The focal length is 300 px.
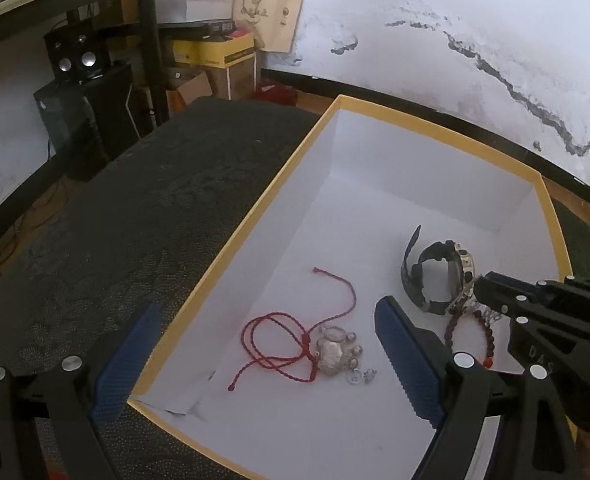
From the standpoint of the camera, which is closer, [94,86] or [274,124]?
[274,124]

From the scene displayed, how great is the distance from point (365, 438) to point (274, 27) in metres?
1.540

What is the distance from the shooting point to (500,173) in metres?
0.253

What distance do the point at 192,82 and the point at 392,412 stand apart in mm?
1141

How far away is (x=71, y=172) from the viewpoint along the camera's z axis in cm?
93.7

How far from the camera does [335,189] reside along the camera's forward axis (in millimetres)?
342

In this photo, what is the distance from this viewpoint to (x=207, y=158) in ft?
1.202

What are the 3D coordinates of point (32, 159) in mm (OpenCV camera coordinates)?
(-1027, -304, 791)

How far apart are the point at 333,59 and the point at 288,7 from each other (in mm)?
375

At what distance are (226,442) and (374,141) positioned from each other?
1.008 feet

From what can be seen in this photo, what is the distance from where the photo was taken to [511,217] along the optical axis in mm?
279

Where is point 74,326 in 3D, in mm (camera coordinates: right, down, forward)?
(-196, 83, 205)

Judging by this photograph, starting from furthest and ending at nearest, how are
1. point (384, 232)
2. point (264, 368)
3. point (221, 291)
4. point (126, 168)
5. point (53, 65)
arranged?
point (53, 65) > point (126, 168) > point (384, 232) > point (264, 368) > point (221, 291)

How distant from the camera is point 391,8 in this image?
3.455 feet

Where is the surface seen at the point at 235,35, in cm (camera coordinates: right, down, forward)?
(-22.9, -85.0, 100.4)

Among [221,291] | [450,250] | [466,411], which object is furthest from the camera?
[450,250]

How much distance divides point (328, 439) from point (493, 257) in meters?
0.267

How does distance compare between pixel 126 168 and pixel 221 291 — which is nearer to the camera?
pixel 221 291

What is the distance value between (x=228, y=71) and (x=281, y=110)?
830 mm

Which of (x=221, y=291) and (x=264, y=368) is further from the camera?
(x=264, y=368)

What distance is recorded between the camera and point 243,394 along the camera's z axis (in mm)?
194

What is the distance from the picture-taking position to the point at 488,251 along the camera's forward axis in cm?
29.9

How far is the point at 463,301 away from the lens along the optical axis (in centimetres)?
22.9
